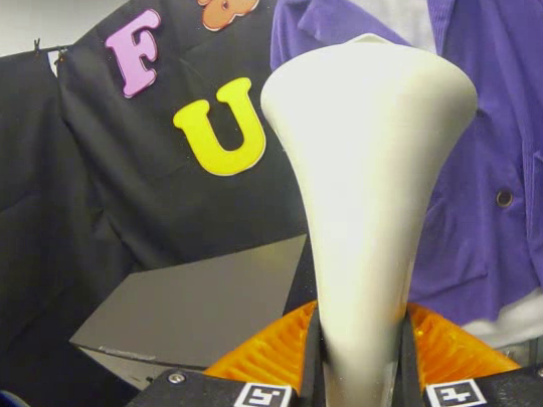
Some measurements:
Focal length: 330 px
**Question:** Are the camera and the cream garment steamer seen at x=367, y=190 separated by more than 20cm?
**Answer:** no

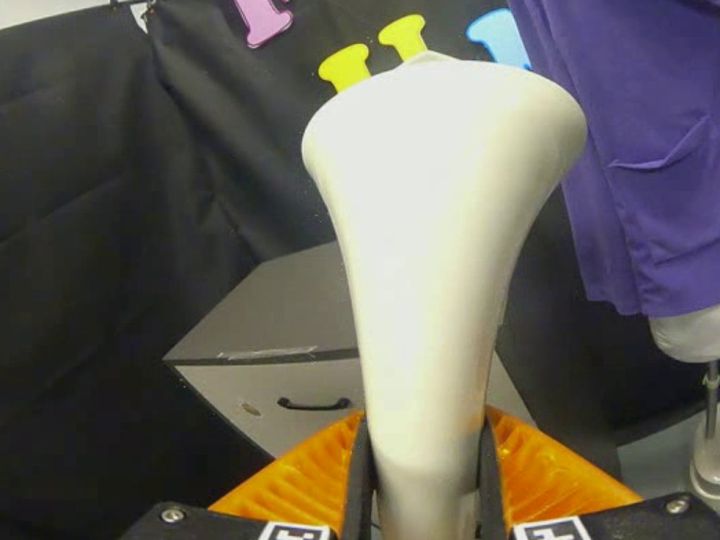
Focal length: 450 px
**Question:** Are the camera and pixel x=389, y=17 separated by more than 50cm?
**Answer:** yes

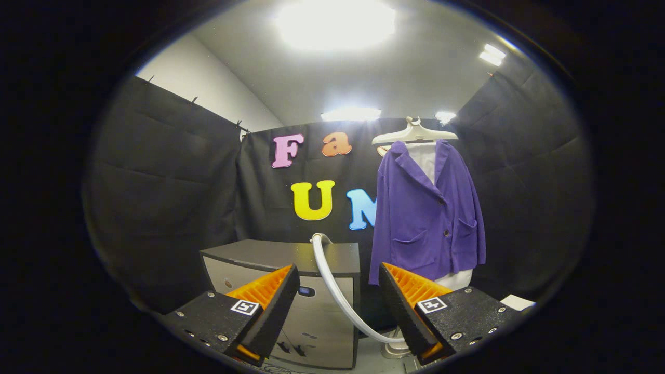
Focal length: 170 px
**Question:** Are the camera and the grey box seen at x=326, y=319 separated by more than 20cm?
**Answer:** yes

